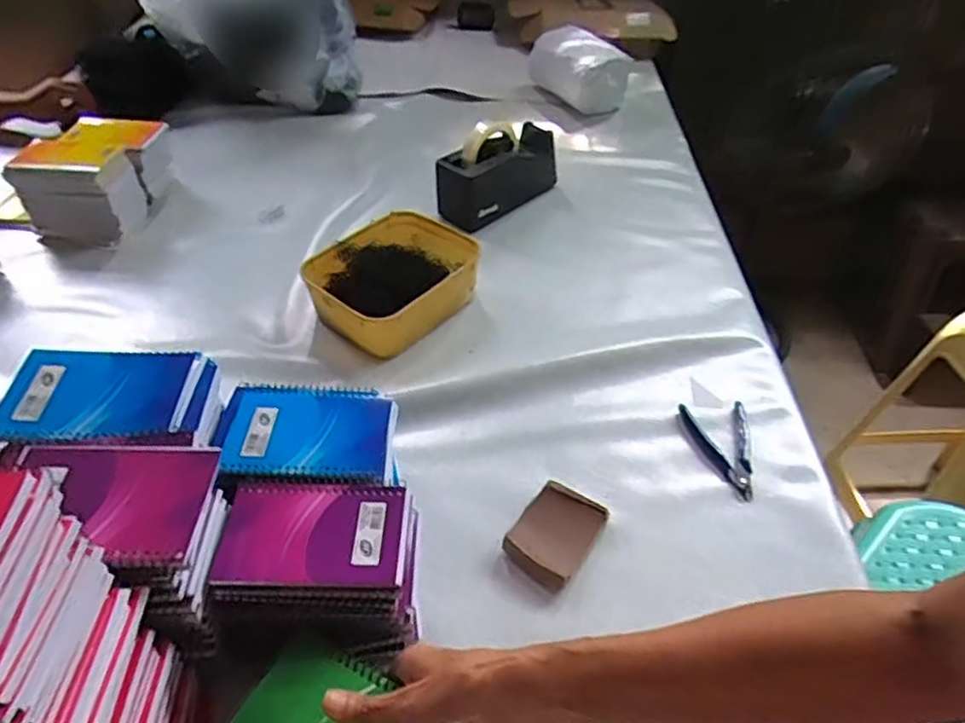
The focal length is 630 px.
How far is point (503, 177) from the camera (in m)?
0.92
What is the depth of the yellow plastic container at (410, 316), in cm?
80.4
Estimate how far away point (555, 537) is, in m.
0.56
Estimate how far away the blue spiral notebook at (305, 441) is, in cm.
53.2
